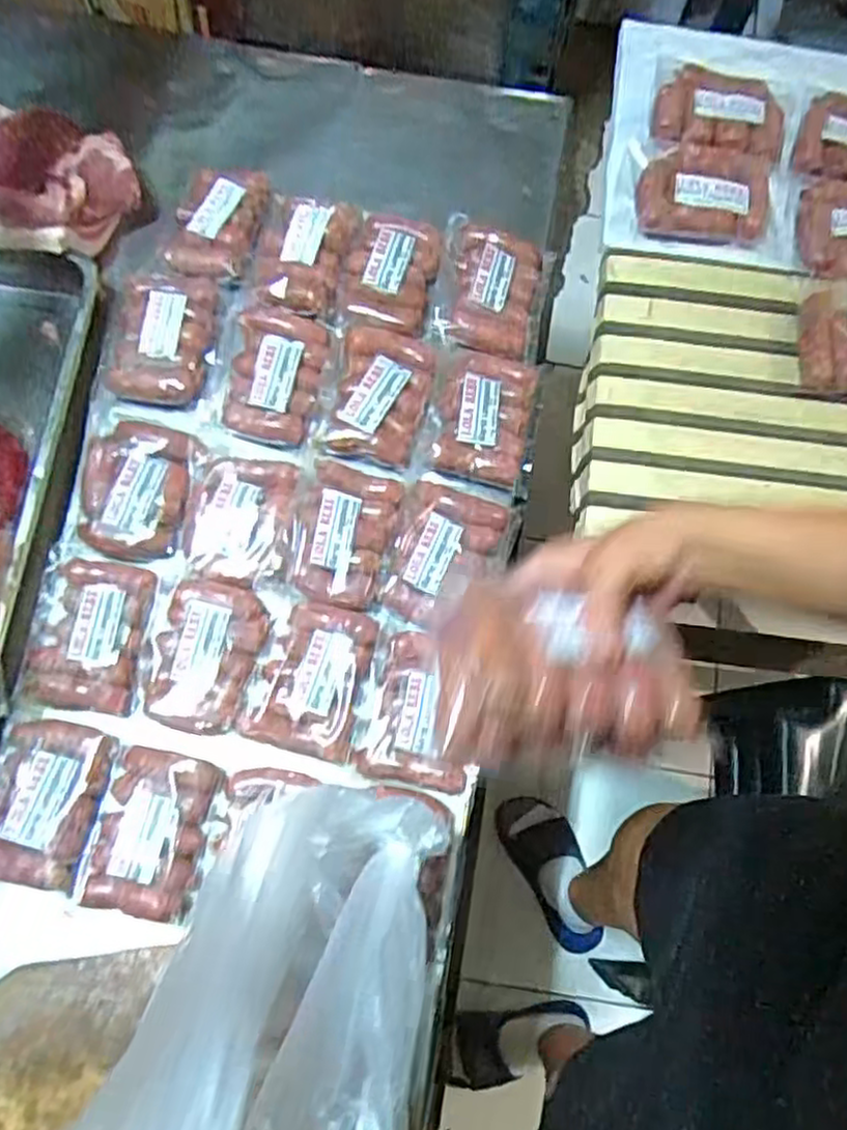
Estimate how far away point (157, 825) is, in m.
0.594
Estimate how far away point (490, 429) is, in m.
0.709
